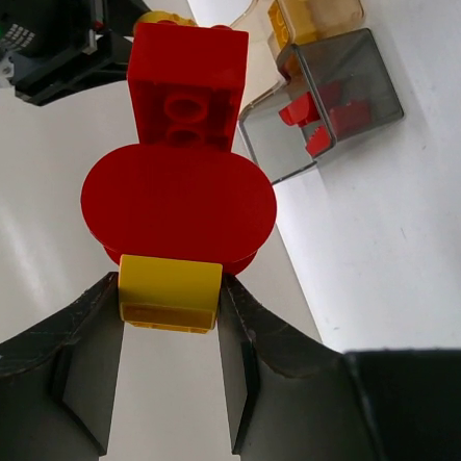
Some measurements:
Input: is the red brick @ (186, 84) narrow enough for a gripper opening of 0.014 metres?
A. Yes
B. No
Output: B
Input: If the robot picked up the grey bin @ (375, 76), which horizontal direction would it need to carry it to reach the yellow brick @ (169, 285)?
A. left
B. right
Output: A
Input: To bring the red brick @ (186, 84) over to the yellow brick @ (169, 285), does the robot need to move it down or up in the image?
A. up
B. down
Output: B
